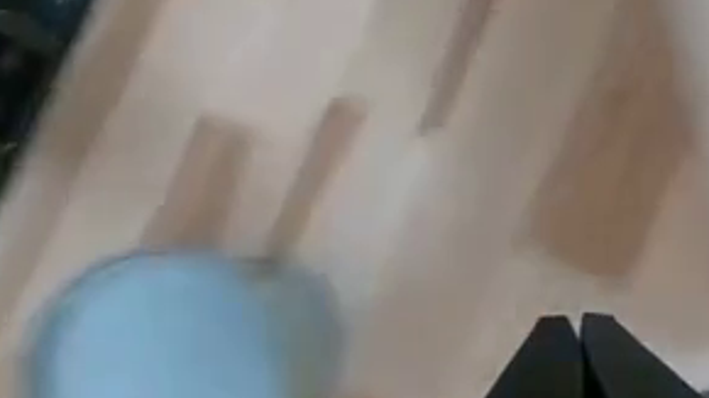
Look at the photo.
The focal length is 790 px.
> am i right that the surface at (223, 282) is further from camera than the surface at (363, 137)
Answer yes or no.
No
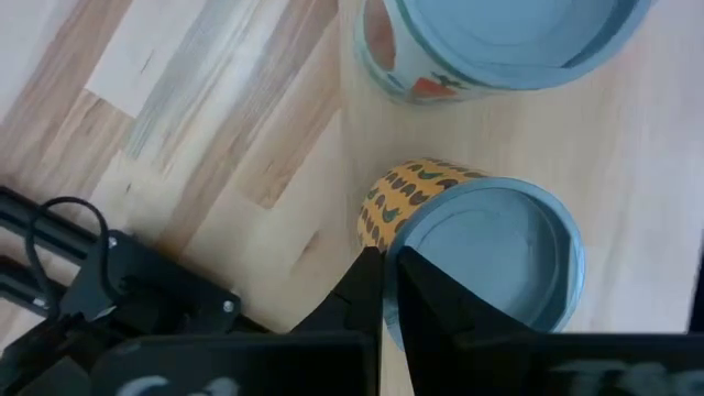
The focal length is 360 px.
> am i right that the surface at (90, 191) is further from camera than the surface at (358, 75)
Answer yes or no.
Yes
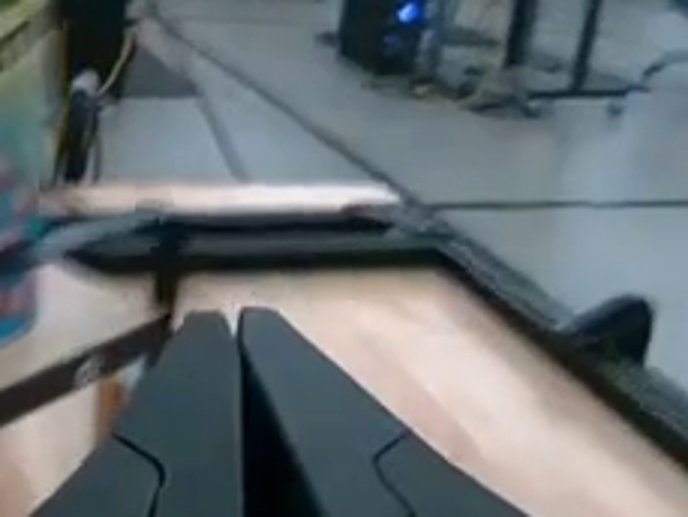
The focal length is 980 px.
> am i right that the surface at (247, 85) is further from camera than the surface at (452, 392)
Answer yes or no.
Yes
